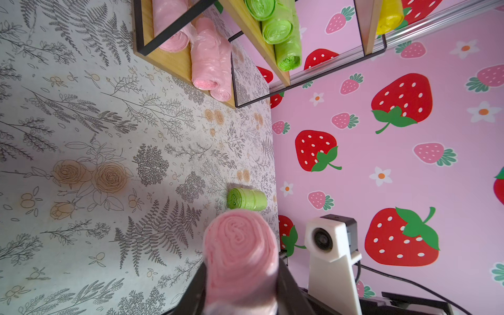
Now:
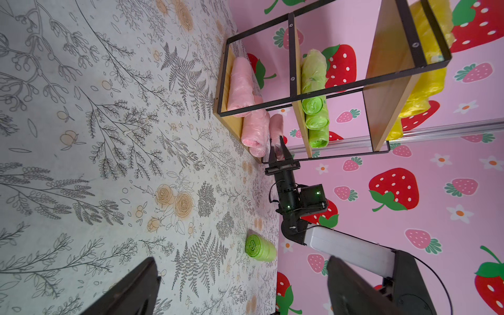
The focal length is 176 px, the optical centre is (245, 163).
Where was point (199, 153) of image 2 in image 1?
[121, 111]
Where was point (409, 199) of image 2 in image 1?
[420, 110]
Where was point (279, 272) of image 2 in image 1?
[281, 216]
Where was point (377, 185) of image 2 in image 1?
[381, 102]
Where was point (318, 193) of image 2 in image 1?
moved
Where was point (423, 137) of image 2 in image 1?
[442, 23]
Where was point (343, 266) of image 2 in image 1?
on the gripper
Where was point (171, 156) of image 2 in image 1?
[66, 122]
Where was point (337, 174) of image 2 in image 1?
[334, 101]
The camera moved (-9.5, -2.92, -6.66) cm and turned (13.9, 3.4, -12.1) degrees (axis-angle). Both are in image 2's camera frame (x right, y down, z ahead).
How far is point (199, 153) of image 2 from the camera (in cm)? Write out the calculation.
Same point in image 1: (121, 111)
Lens distortion: small
Without the rotation = (121, 111) rotated by (-13.9, -3.4, 12.1) degrees = (122, 129)
Disparity in x = 122 - 199 = -77 px
Pixels from centre = 122 - 245 = -123 px
Depth = (focal length * move right - pixels from centre * move ahead) / disparity = (176 * (-9.5) - (-123) * (-6.66)) / (-77) = (-1672 - 819.18) / (-77) = -2491.18 / (-77) = 32.4 cm
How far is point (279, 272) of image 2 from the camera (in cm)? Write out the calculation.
Same point in image 1: (281, 216)
Lens distortion: small, but non-square pixels can throw off triangulation
Depth by eye: about 73.1 cm
